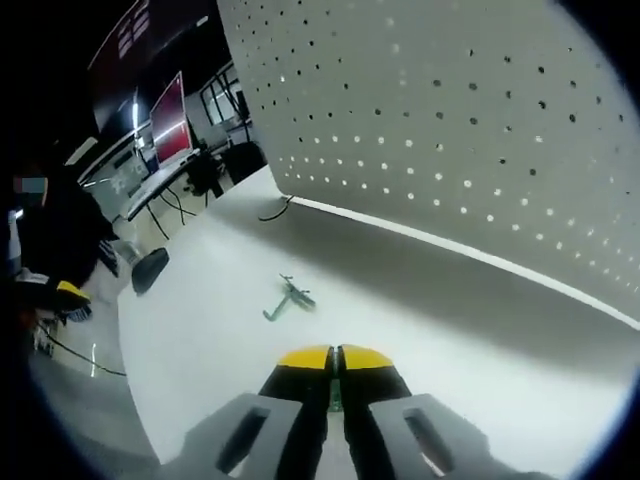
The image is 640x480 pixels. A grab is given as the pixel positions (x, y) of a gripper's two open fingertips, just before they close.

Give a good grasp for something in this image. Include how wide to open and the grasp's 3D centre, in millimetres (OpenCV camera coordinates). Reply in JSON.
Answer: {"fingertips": [[285, 300], [306, 281]], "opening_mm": 28, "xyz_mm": [-34, 43, 195]}

